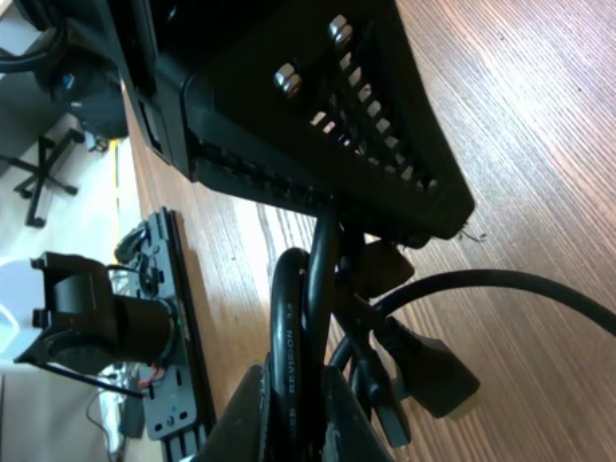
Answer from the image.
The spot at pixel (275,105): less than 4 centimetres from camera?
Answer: No.
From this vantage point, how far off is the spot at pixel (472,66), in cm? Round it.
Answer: Approximately 37 centimetres.
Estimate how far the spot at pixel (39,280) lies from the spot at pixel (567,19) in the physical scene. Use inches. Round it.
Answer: Approximately 18 inches.
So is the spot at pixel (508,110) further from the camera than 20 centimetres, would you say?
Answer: Yes.
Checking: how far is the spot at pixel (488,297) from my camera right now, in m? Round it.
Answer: Approximately 0.31 metres.
